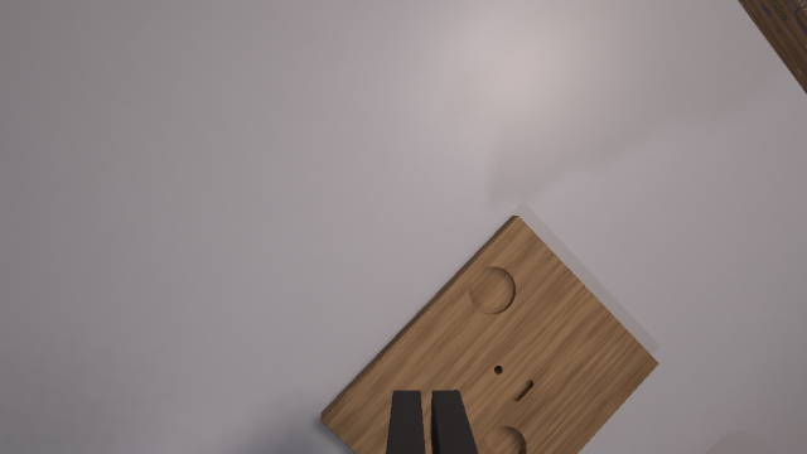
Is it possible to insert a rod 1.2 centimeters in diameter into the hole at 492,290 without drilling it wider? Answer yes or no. yes
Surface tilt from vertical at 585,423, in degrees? 90 degrees
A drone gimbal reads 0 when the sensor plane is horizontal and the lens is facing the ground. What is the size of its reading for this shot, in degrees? 7 degrees
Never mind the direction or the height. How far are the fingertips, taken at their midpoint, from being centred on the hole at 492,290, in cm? 5.5 centimeters
